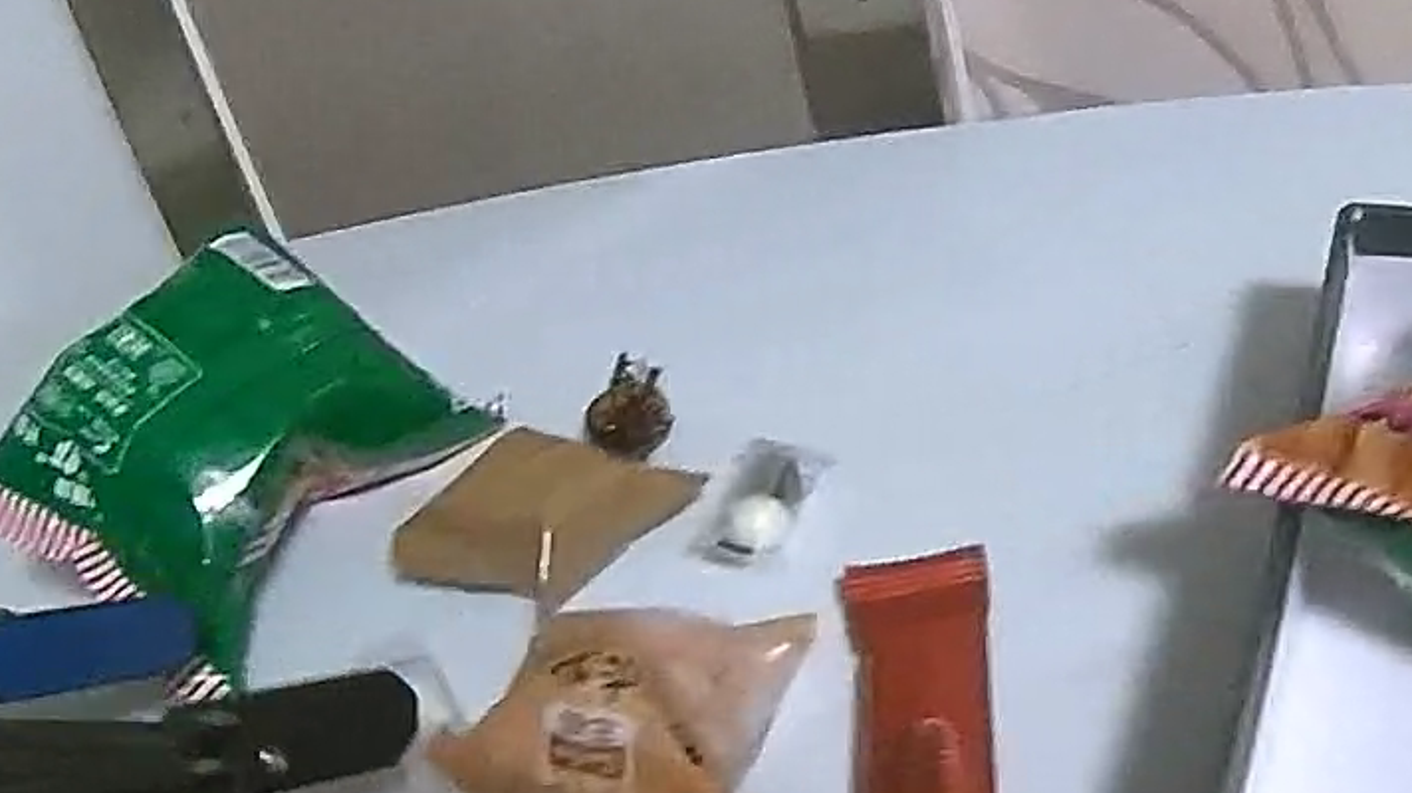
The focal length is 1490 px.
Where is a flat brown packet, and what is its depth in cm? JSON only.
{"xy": [534, 530], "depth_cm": 34.8}
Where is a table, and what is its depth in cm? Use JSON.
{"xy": [1030, 302], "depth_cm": 42.4}
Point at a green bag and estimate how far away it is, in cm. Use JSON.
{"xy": [217, 451], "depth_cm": 35.2}
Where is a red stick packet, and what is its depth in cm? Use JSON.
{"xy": [925, 788], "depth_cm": 28.1}
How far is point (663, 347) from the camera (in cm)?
44.5
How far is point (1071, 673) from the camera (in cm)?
31.4
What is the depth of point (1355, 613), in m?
0.30
